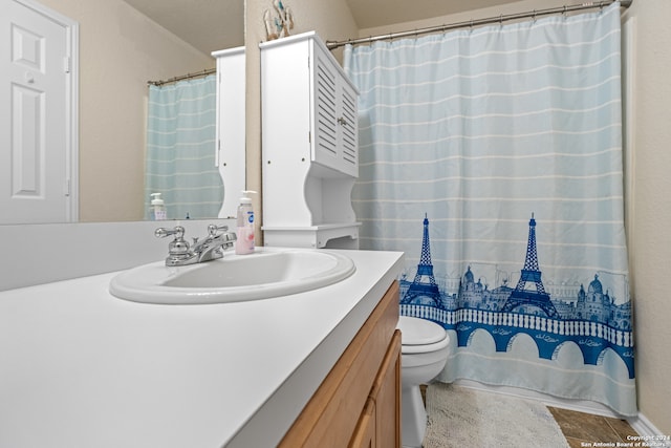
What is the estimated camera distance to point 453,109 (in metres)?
1.67

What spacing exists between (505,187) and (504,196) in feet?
0.16

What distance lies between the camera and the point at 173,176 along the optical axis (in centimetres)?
86

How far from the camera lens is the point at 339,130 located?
1466 millimetres

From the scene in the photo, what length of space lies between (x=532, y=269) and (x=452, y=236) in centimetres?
42

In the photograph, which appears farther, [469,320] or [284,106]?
[469,320]

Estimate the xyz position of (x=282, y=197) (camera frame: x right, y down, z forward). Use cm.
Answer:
(-21, -11, 126)

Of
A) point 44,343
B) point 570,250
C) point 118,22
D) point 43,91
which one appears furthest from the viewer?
point 570,250

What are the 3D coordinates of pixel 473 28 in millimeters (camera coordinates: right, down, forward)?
(753, -1066, 1712)

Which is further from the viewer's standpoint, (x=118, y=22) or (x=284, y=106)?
(x=284, y=106)

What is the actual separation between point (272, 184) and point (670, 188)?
1.56 meters

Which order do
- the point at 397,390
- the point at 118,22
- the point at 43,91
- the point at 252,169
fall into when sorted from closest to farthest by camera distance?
the point at 43,91 → the point at 118,22 → the point at 397,390 → the point at 252,169

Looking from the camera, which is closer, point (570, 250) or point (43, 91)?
point (43, 91)

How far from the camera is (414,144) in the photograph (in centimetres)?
176

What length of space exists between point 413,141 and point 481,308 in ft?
3.21

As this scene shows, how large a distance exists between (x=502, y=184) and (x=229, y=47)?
55.7 inches

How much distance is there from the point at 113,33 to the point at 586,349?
7.05 feet

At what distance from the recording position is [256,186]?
1.25 metres

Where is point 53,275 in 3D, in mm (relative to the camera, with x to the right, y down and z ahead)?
(-554, 101, 617)

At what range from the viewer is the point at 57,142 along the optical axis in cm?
59

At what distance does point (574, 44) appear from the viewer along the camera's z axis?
155 cm

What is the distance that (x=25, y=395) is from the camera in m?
0.23

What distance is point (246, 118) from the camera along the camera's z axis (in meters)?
1.18
